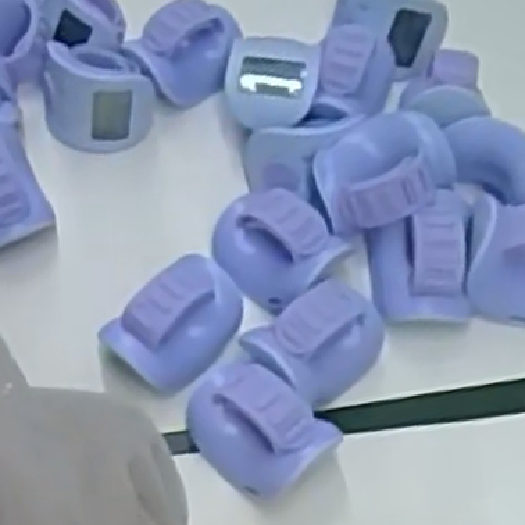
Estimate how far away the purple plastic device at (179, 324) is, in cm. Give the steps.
Opposite edges: (227, 274), (132, 370)
True span ≈ 4.1 cm
Apparent span = √((227 - 132)² + (370 - 274)²) = 135 px
Focal length ≈ 1100 px
Distance from the camera = focal length × true span / apparent span = 1100 × 4.1 / 135 = 33.4 cm
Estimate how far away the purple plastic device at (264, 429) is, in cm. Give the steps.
Opposite edges: (202, 379), (305, 470)
True span ≈ 3.9 cm
Apparent span = √((305 - 202)² + (470 - 379)²) = 137 px
Distance from the camera = focal length × true span / apparent span = 1100 × 3.9 / 137 = 31.3 cm
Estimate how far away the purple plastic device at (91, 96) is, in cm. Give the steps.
Opposite edges: (44, 96), (155, 96)
True span ≈ 3.9 cm
Apparent span = 155 - 44 = 111 px
Distance from the camera = focal length × true span / apparent span = 1100 × 3.9 / 111 = 38.6 cm
